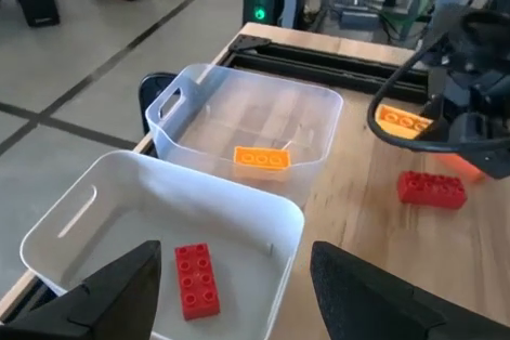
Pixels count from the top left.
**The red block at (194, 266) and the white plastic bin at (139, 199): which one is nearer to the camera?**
The red block

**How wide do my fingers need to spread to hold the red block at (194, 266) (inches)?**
1.2 inches

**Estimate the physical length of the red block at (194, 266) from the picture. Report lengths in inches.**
2.6 inches

